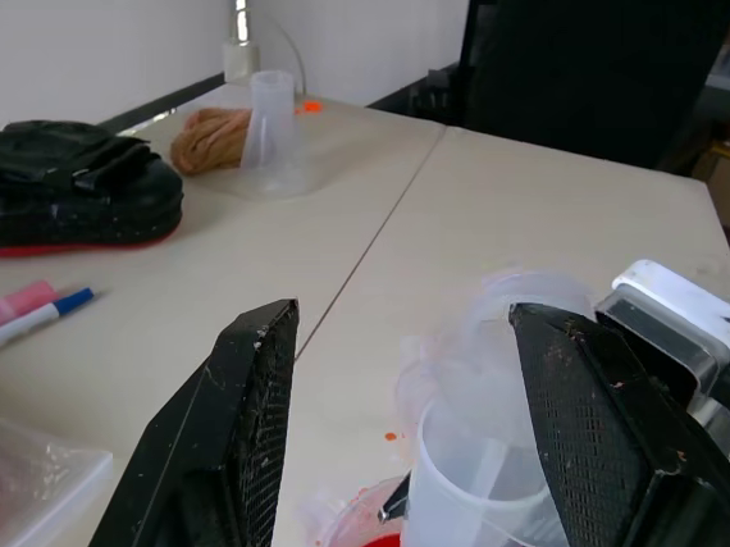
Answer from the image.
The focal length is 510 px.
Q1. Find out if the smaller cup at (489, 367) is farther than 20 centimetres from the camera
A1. No

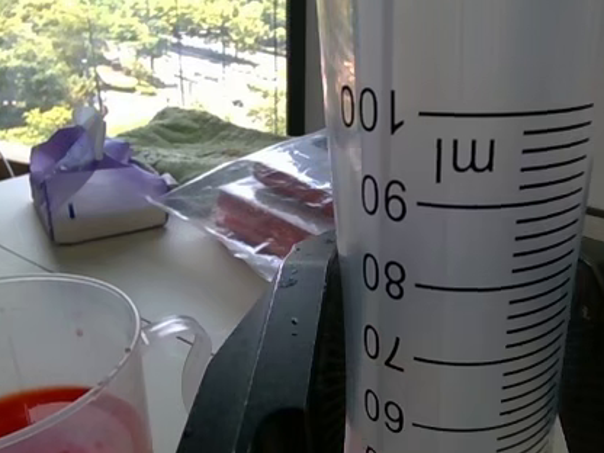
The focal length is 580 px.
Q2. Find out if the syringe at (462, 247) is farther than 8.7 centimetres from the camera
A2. No

